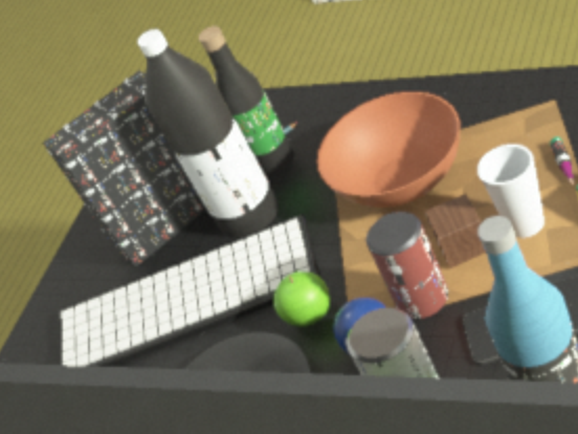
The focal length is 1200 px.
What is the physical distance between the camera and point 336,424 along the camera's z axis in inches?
38.00

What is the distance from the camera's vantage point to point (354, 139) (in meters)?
1.625

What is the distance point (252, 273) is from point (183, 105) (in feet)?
0.767

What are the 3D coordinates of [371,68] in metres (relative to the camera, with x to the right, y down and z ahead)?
(0.199, -0.357, 2.870)

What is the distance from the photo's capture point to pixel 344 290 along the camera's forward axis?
1.486 meters

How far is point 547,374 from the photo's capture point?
1.118 m

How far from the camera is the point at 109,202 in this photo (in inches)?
62.91

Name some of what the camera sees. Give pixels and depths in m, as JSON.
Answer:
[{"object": "cup", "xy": [514, 193], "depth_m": 1.374}, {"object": "bottle", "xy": [526, 315], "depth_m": 1.077}]

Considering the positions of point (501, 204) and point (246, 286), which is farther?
point (246, 286)

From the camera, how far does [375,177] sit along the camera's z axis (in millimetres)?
1605

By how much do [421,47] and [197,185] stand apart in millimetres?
1402

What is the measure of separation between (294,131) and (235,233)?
21.0 centimetres

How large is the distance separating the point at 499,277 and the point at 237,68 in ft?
2.111

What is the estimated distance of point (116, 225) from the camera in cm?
161.8

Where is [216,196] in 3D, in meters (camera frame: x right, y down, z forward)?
(-0.094, -0.027, 1.574)

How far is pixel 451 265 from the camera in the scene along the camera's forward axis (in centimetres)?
143.8
